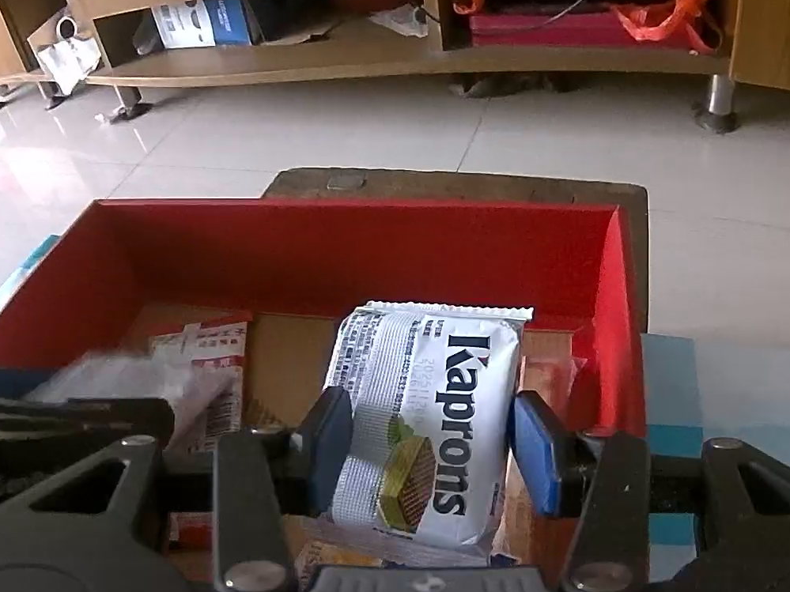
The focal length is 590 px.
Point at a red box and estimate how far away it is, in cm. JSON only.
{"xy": [130, 267], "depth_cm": 31.6}
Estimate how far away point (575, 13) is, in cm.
71.9
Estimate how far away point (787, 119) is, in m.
0.793
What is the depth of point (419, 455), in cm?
13.4
